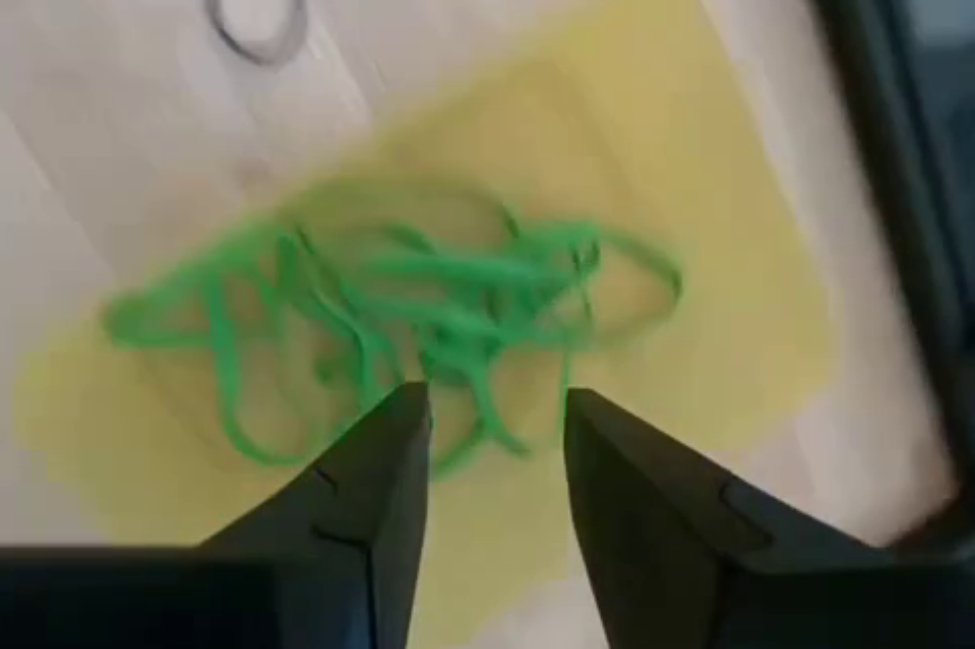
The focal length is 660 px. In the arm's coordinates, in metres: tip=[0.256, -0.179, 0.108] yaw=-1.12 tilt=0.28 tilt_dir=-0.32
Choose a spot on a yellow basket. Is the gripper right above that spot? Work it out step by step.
Yellow basket: pixel (705, 171)
Spot straight below the gripper: (410, 300)
Error right in the picture ≈ 0.107 m
Error up in the picture ≈ 0.043 m
Picture right, in the arm's axes = (cos(yaw), sin(yaw)) = (cos(-1.12), sin(-1.12)) = (0.436, -0.900)
Picture up, in the arm's axes = (-sin(yaw), cos(yaw)) = (0.900, 0.436)
Move = error right · picture right + error up · picture up = 0.107 · (0.436, -0.900) + 0.043 · (0.900, 0.436) = (0.085, -0.078) m
New position = tip + move = (0.256, -0.179) + (0.085, -0.078) = (0.341, -0.257) m
Length of the move = √(0.085² + (-0.078)²) = 0.115 m
Lined up (within 0.02 m)? 0.115 ≥ 0.02, so no
